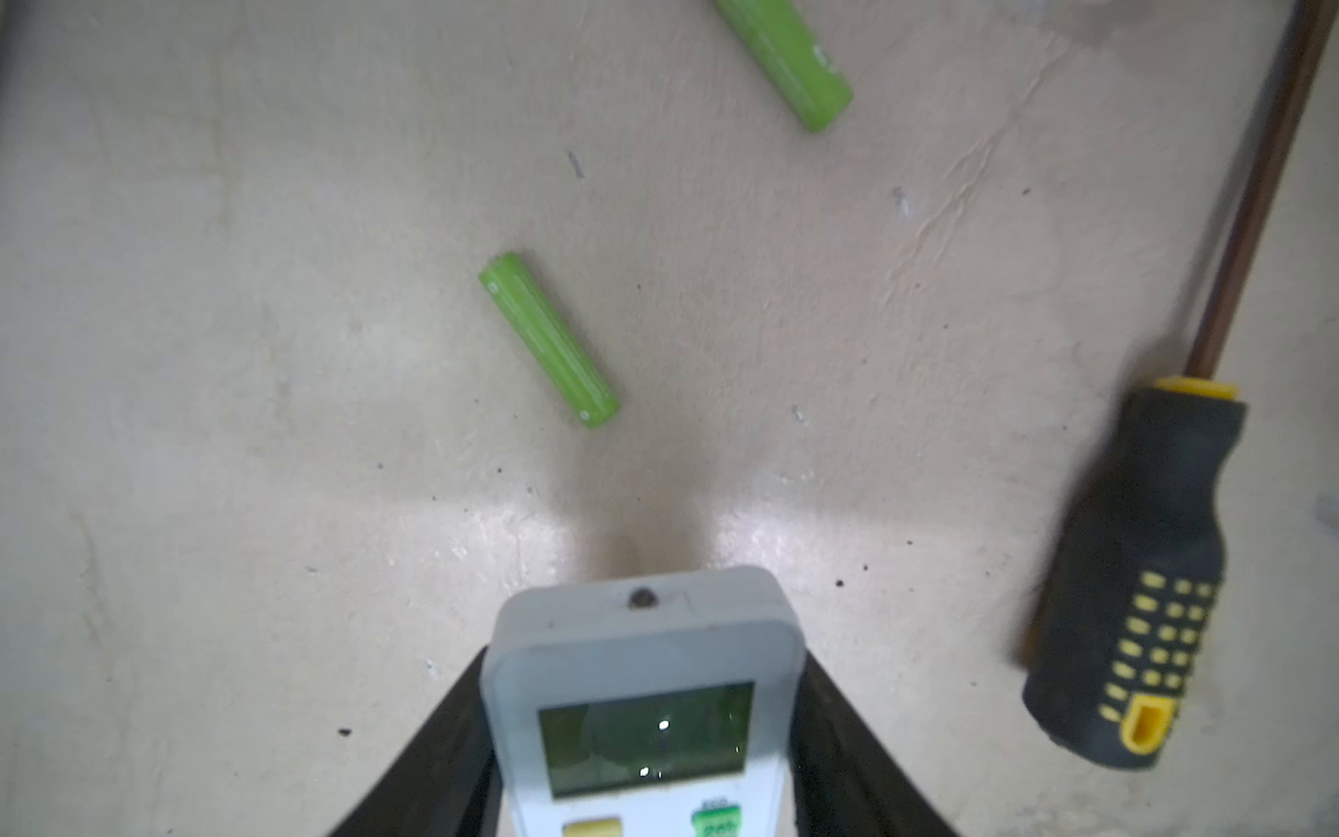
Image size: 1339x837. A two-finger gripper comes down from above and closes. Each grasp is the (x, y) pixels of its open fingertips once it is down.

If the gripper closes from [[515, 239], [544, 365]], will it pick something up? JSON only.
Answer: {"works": false, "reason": "finger_hits_object"}

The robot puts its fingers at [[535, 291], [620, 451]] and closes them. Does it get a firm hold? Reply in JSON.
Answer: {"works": false, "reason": "finger_hits_object"}

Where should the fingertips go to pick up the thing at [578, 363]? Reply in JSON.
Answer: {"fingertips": [[504, 381], [609, 299]]}

